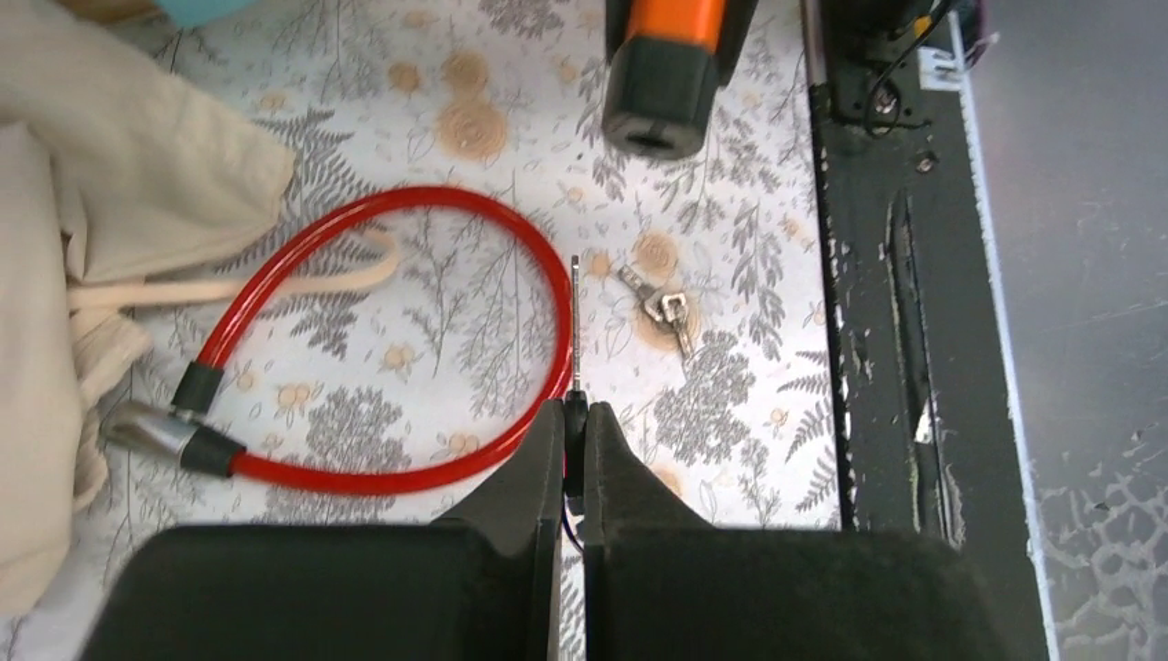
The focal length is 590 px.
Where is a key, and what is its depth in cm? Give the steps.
Position in the image: (675, 309)
Edge pixels: (672, 295), (679, 347)
Size in pixels = √((679 − 672)² + (347 − 295)²) = 52 px
Real size ≈ 3.3 cm
Depth = focal length × real size ÷ size in pixels = 590 × 3.3 ÷ 52 = 37.4 cm
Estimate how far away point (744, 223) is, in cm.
39.4
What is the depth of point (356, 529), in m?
0.04
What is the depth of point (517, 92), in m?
0.39
